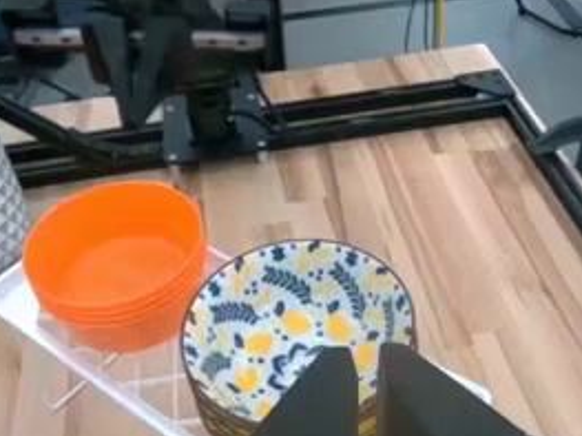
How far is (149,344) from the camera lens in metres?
0.46

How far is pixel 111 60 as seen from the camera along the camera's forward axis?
48.0 cm

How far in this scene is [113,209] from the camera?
52.5 cm

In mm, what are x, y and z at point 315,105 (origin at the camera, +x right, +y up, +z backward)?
(31, 145, -937)

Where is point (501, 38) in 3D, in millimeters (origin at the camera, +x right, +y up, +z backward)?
(816, 694, -2814)

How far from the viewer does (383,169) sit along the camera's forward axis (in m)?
0.85

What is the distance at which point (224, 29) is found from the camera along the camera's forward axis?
1.675 feet

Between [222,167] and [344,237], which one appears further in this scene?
[222,167]

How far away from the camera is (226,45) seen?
52.0 cm

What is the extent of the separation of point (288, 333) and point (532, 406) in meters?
0.28

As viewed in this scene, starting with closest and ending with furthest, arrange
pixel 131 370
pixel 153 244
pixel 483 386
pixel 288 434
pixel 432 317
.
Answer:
1. pixel 288 434
2. pixel 131 370
3. pixel 153 244
4. pixel 483 386
5. pixel 432 317

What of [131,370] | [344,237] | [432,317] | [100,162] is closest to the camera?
[131,370]

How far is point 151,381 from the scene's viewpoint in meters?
0.48

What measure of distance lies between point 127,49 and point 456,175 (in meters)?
0.46

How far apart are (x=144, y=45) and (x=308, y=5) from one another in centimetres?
266.0

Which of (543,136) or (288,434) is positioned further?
(543,136)

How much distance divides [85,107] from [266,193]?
12.56 inches

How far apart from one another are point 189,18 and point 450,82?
0.53 m

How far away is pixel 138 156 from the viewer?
2.872 feet

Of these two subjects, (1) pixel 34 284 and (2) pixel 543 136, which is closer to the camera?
(1) pixel 34 284

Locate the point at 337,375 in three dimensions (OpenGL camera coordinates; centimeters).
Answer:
(0.6, -2.0, -9.1)

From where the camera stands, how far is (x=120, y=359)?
0.48 m

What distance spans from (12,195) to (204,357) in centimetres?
44.4
